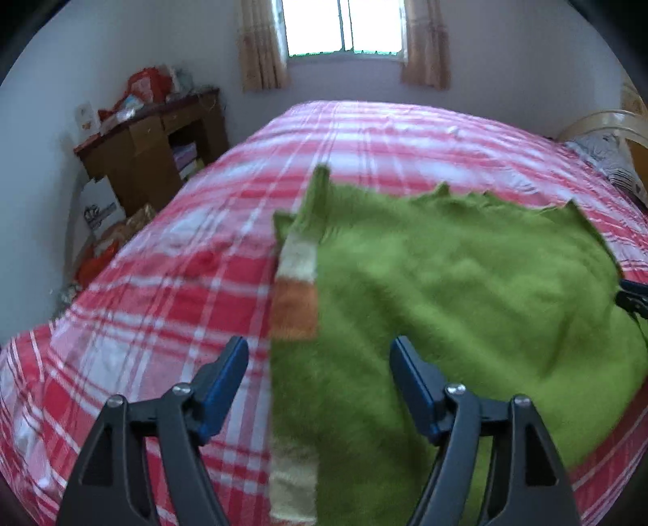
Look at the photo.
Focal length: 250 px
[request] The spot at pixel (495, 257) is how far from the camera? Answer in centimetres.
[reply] The camera is 17.5 cm from the spot at pixel (495, 257).
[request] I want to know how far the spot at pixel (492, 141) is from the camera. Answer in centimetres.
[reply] It's 50.8 cm away.
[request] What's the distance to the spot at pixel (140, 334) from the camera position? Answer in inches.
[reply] About 6.0 in.
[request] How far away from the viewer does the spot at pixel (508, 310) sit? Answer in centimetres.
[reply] Looks like 13.4 cm.
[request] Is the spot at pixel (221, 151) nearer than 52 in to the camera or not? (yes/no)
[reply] No
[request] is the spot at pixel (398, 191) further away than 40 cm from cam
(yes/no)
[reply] No
